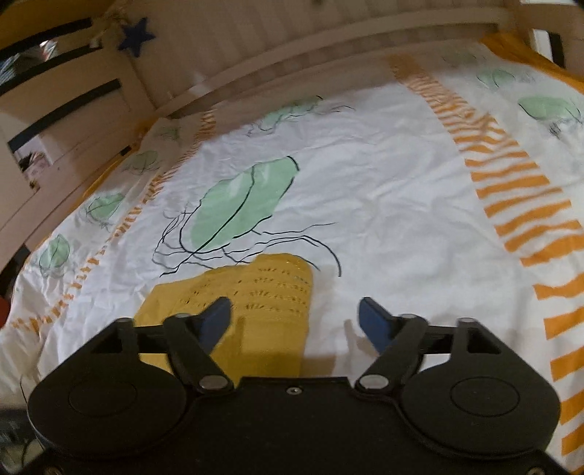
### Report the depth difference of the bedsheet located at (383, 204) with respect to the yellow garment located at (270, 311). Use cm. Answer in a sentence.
The front-to-back separation from the yellow garment located at (270, 311) back to the bedsheet located at (383, 204) is 9.3 cm.

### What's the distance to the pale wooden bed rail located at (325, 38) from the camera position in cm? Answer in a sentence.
The pale wooden bed rail located at (325, 38) is at a depth of 83.1 cm.

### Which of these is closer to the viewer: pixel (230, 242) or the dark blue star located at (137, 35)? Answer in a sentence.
Comparing how far pixel (230, 242) and the dark blue star located at (137, 35) are from the camera, the nearer is pixel (230, 242).

